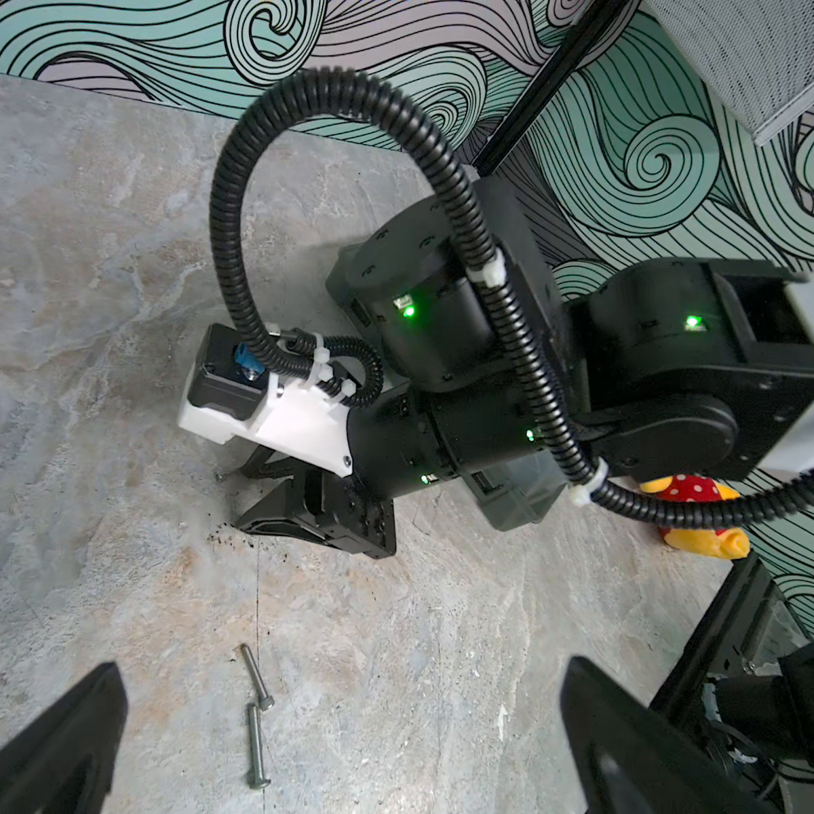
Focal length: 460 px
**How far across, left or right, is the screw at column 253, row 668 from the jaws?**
Left: 6cm

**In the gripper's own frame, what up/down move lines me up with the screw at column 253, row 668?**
Down: 17cm

